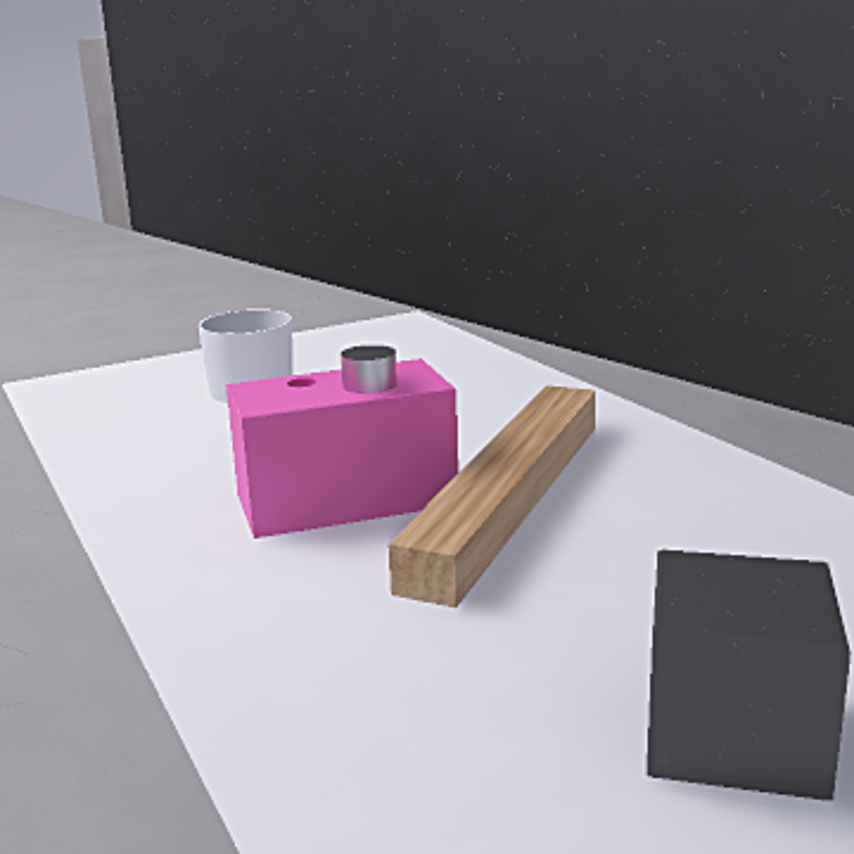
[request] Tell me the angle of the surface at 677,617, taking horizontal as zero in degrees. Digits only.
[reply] 1
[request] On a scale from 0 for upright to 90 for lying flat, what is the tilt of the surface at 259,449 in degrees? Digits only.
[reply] 0
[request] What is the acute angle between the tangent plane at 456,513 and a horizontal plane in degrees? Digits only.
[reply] 0
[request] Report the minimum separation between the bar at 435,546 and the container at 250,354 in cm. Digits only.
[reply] 14.2
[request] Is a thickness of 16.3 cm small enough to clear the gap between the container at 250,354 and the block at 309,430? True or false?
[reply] False.
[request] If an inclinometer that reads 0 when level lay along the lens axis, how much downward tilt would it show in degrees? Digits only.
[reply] 21
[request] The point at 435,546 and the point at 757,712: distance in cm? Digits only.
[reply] 12.4
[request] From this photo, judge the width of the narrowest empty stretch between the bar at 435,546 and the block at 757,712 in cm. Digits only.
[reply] 7.0
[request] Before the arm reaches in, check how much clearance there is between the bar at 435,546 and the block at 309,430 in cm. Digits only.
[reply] 0.5
